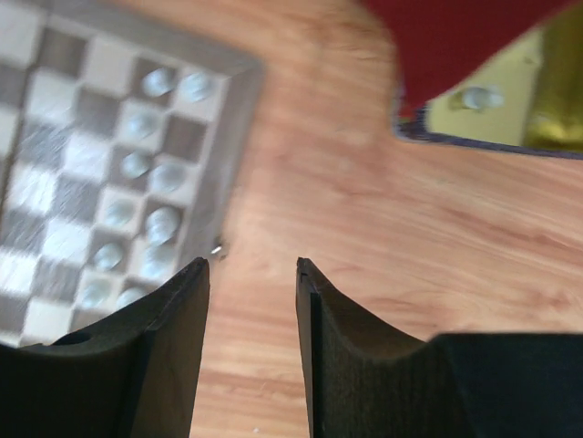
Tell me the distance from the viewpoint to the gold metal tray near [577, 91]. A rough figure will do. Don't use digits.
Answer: thirty-five centimetres
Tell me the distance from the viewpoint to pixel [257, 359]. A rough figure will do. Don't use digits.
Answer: thirty-four centimetres
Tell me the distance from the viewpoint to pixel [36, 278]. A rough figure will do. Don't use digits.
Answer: twenty-six centimetres
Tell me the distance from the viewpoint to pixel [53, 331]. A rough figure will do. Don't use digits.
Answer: twenty-seven centimetres
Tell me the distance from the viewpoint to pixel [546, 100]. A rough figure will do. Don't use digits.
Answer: thirty-five centimetres
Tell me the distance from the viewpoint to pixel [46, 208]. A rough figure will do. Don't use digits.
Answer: twenty-six centimetres
